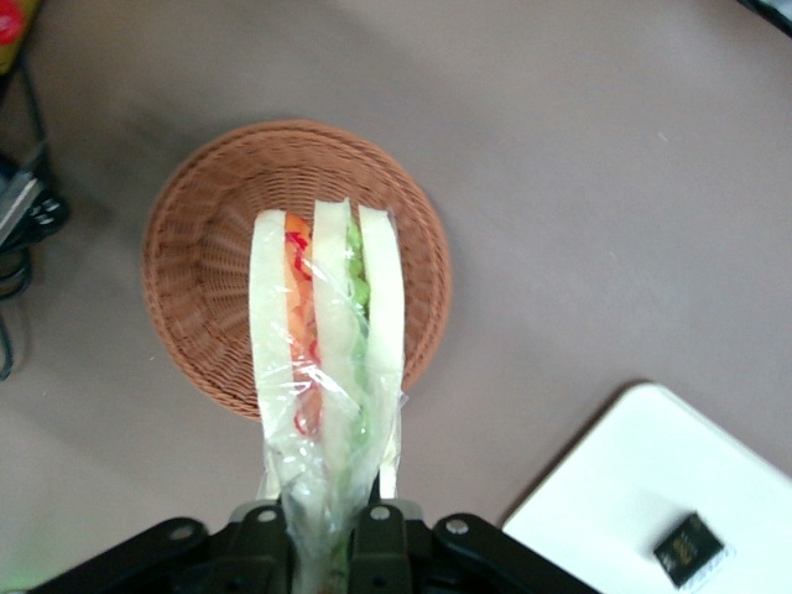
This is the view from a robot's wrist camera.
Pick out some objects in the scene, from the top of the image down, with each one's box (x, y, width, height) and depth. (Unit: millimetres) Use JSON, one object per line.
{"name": "black electronic device", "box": [0, 1, 69, 380], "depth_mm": 455}
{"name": "brown wicker basket", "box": [142, 120, 310, 300], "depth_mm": 480}
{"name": "small black box", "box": [653, 514, 71, 74], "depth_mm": 537}

